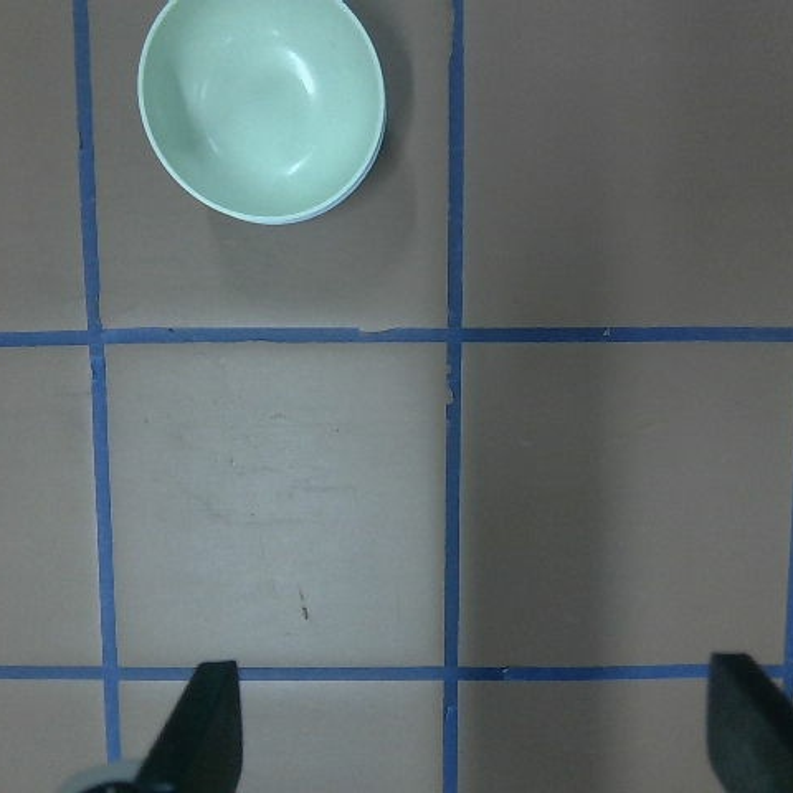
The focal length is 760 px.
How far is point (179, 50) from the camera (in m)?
0.448
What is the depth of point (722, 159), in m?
0.501
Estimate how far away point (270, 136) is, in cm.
49.2
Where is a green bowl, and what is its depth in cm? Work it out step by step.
Position in the image: (260, 91)
Endpoints: (141, 112), (384, 112)
Size in pixels = 384 − 141 = 243 px
Physical size ≈ 14.1 cm
Depth = focal length × physical size / size in pixels = 760 × 14.1 / 243 = 44.1 cm
